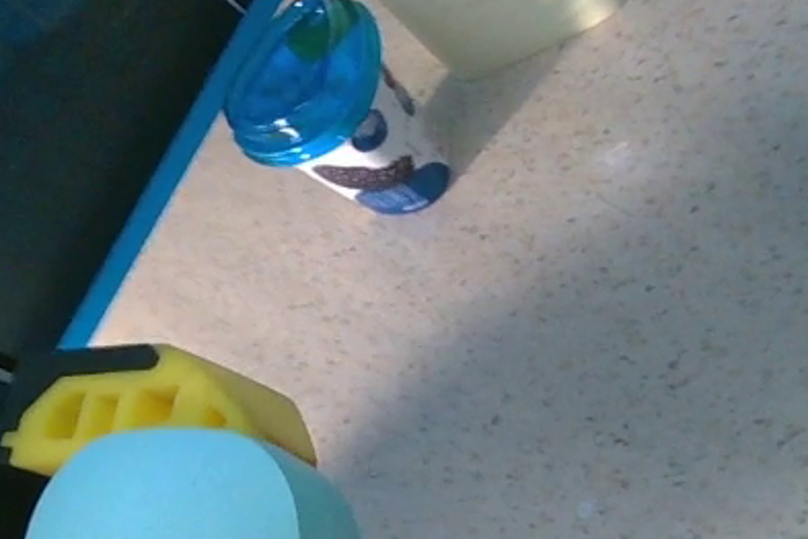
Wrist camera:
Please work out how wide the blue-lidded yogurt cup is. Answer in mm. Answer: 84 millimetres
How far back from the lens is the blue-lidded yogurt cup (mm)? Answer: 398 millimetres
